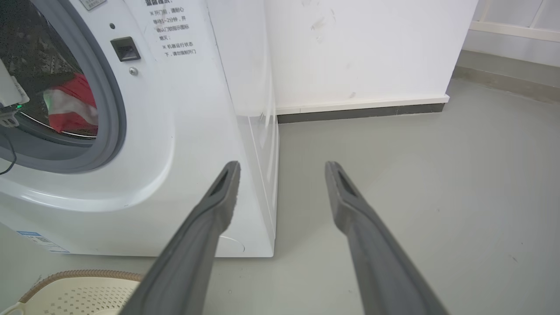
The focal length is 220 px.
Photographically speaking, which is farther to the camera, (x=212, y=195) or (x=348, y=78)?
(x=348, y=78)

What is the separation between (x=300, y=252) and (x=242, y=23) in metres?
0.490

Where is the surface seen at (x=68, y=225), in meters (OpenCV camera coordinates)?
(-0.433, 0.148, 0.429)

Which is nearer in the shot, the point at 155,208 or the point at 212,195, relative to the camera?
the point at 212,195

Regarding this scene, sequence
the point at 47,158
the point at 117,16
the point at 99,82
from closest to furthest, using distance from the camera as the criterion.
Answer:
the point at 117,16 < the point at 99,82 < the point at 47,158

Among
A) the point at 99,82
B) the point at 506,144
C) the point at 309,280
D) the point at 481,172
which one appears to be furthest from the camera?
the point at 506,144

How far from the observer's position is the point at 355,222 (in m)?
0.077

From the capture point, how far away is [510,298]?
393mm

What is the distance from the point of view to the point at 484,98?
902 mm

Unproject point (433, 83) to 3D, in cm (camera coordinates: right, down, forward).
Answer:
(58.3, -26.6, 79.1)

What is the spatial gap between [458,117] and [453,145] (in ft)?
0.618

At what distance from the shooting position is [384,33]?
0.694 meters

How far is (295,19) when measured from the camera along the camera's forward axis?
68.7 cm

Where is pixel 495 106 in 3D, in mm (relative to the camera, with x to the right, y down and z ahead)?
(899, -198, 854)

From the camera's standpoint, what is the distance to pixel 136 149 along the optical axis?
308mm

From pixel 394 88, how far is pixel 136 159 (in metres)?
0.863

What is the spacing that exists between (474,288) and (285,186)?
49.9cm

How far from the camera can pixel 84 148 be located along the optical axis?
0.363 meters

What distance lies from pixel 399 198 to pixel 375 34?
0.528 m

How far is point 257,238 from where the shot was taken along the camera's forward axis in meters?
0.433

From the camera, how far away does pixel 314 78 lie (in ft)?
2.664

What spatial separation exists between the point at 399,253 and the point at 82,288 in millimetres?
586
